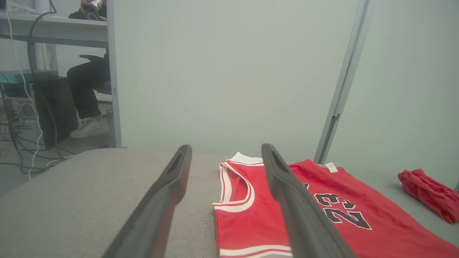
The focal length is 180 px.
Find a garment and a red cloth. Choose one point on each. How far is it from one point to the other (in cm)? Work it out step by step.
Garment: pixel (88, 75), depth ≈ 136.4 cm
Red cloth: pixel (415, 180), depth ≈ 42.6 cm
Difference across the image ≈ 170.2 cm
Depth difference = 136.4 − 42.6 = 93.8 cm
Distance = √(difference across the image² + depth difference²) = √(170.2² + 93.8²) = 194.3 cm
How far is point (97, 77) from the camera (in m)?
1.422
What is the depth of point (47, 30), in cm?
69.3
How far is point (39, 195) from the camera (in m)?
0.311
